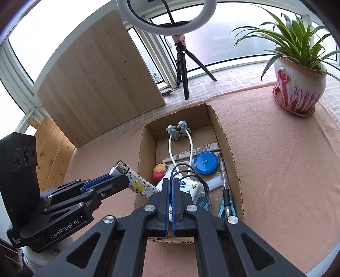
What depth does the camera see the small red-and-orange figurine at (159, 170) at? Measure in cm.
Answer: 27.1 centimeters
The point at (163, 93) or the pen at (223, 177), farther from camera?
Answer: The point at (163, 93)
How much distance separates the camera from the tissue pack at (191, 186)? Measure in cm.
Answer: 19.0 centimeters
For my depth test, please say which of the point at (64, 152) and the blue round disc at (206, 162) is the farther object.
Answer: The point at (64, 152)
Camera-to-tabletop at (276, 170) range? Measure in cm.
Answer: 19.2 centimeters
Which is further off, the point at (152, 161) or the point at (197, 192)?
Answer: The point at (152, 161)
